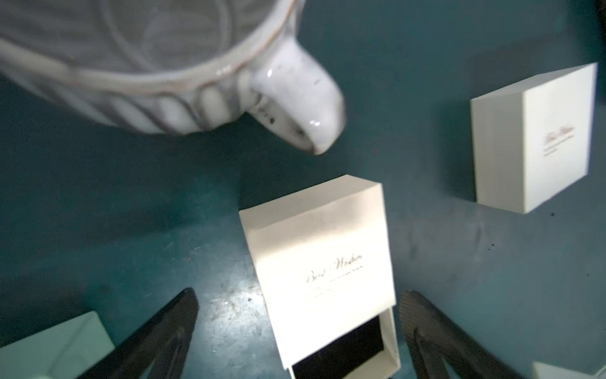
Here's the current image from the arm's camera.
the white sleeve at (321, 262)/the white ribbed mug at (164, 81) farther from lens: white sleeve
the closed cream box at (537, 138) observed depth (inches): 6
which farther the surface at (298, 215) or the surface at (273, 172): surface at (273, 172)
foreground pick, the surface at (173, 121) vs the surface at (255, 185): surface at (173, 121)
